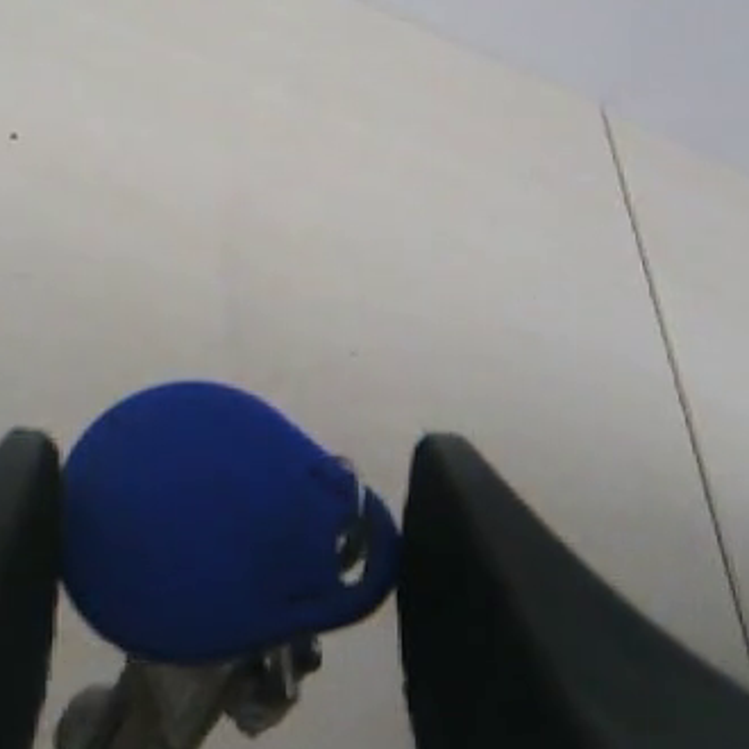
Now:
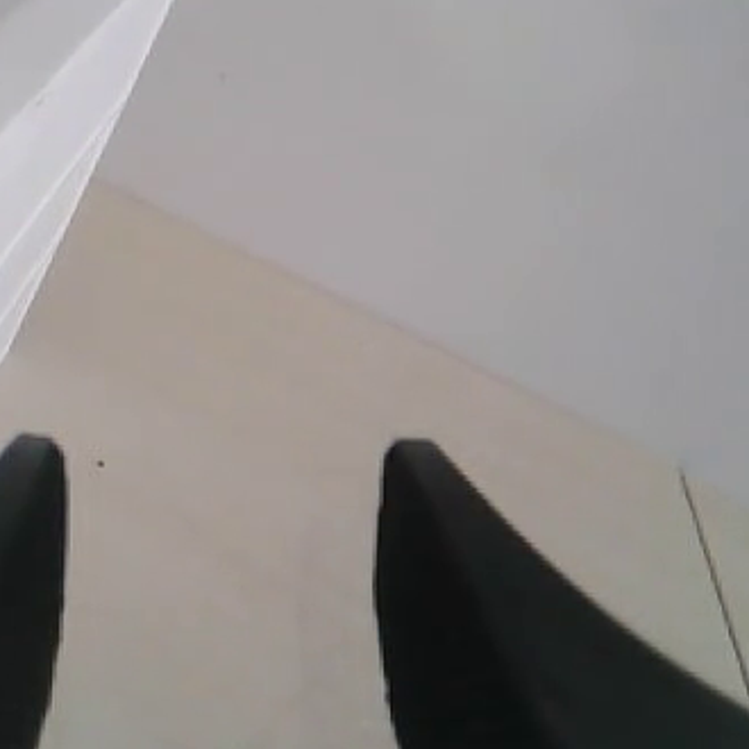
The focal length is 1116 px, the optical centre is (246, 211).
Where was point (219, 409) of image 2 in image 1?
[133, 76]
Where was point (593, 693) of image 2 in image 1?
on the gripper
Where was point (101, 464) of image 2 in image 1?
[13, 136]
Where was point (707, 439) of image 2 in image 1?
[628, 74]
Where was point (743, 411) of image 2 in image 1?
[665, 44]
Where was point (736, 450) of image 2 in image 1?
[656, 83]
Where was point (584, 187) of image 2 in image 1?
out of view
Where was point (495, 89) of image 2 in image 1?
out of view
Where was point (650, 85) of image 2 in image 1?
out of view
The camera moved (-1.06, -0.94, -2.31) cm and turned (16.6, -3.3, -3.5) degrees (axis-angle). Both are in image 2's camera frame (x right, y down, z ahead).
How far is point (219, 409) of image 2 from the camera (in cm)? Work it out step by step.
Match in image 1: (133, 76)
Lens distortion: small
Without the rotation = (133, 76) rotated by (-16.6, 3.3, 3.5) degrees = (196, 397)
Parallax in x = 196 − 219 = -23 px
Pixels from centre = 196 − 246 = -50 px
Depth = (focal length × move right − pixels from centre × move ahead) / parallax = (1116 × (-1.06) − (-50) × (-2.31)) / (-23) = (-1182.96 − 115.5) / (-23) = -1298.46 / (-23) = 56.5 cm
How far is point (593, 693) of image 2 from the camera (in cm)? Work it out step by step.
Match in image 1: it moves with the camera, so can't triangulate
Depth ≈ 7.3 cm
